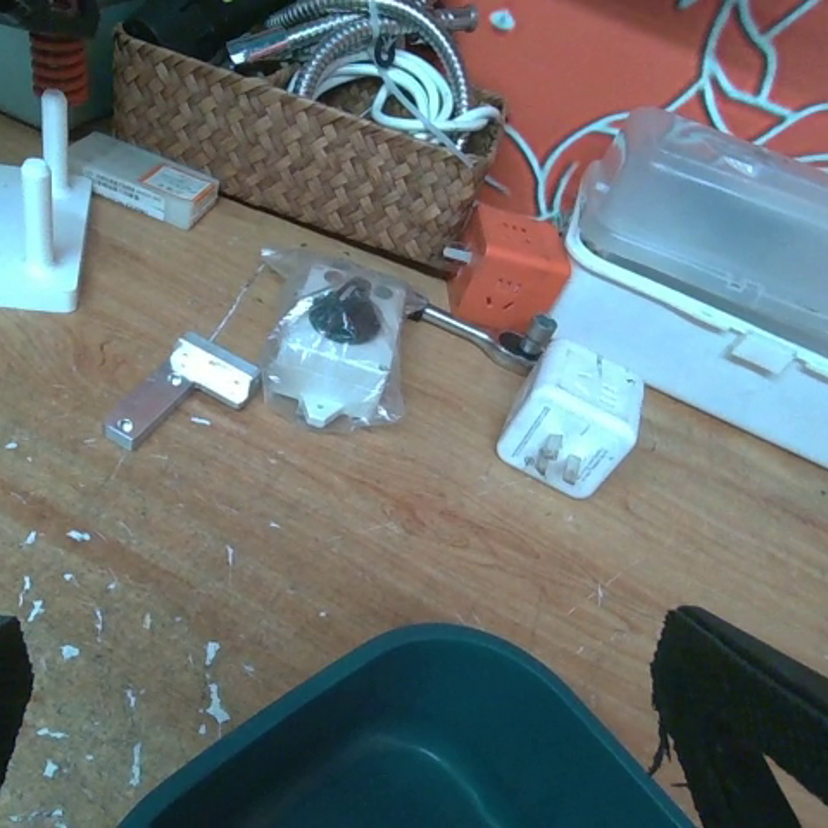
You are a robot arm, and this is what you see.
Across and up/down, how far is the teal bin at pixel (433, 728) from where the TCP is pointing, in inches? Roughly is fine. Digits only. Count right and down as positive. (1, 6)
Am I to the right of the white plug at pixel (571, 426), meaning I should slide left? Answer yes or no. No.
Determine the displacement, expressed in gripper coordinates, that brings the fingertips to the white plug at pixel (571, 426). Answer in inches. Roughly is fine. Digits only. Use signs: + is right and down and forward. (5, 3, 9)
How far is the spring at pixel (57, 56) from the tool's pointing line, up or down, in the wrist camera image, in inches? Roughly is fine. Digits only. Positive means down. -3
